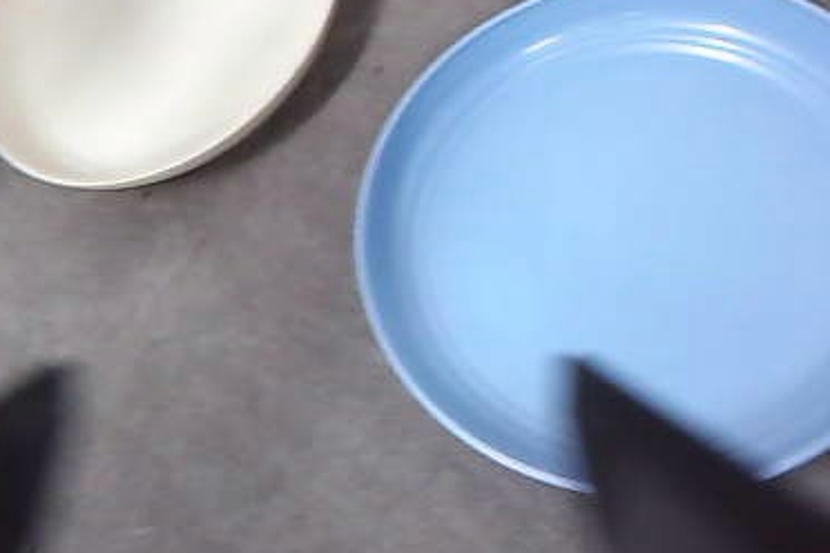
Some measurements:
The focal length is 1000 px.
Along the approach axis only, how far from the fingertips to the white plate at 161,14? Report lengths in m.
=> The along-axis distance from the fingertips to the white plate at 161,14 works out to 0.401 m.
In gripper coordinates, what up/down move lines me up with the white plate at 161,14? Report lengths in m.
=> The gripper's vertical error to the white plate at 161,14, expressed in its own frame, is 0.050 m down.
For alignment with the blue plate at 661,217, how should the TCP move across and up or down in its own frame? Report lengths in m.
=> In the gripper's frame, pointing the fingers straight at the blue plate at 661,217 calls for a shift of 0.127 m right and 0.084 m down.
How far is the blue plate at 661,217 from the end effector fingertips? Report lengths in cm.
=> The distance from the fingertips to the blue plate at 661,217 is 27.5 cm.
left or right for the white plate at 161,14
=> With respect to the fingers, the white plate at 161,14 is located on the left.
